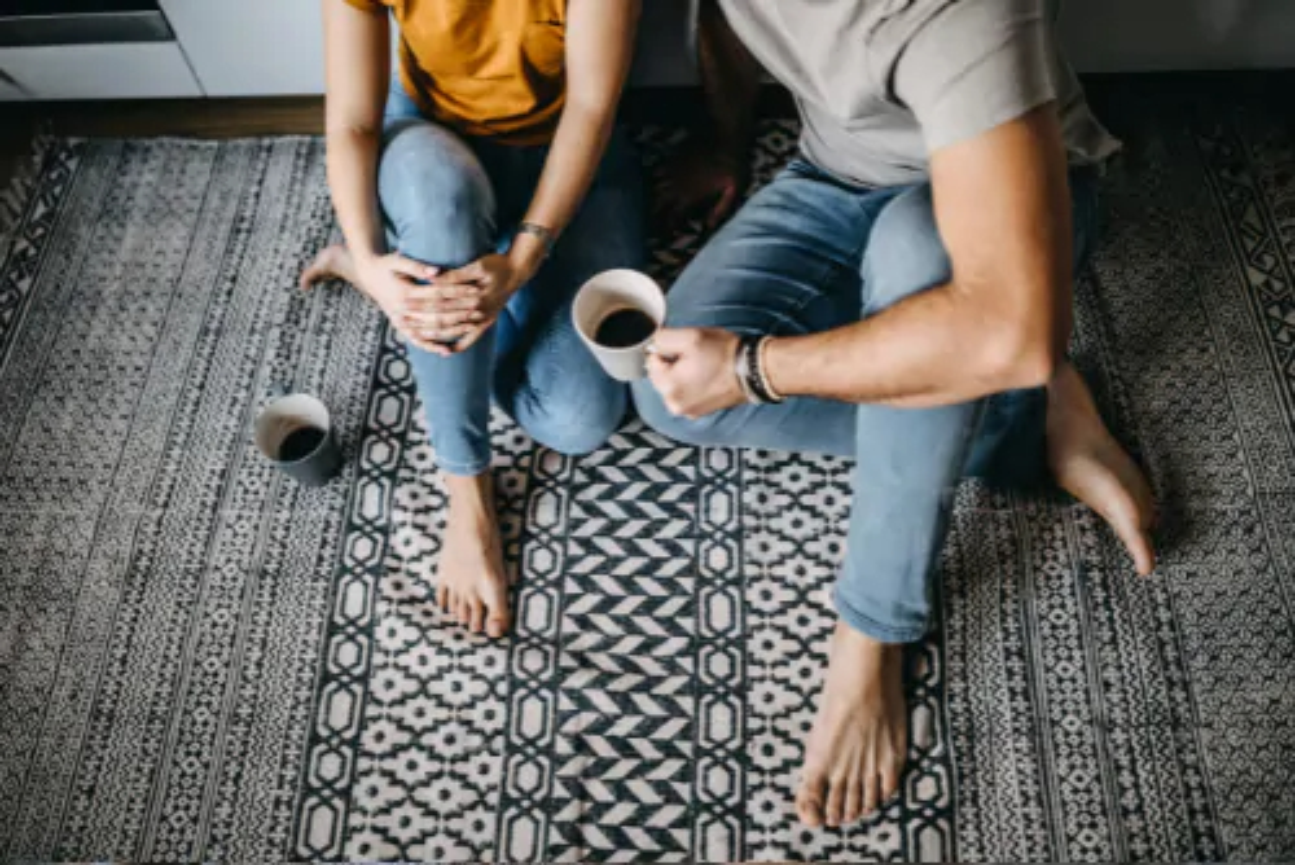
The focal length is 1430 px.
how far away is the white coffee mug located at column 615, row 301 from the camera in this shot
In meters, please. A rough figure will do. Answer in JSON. -> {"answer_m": 1.3}
0.04 m wide hole, the gray mug located at column 299, row 438 pass or not
Answer in JSON. -> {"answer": false}
0.2 m of clearance, enough for the white coffee mug located at column 615, row 301? Answer in JSON. -> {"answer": true}
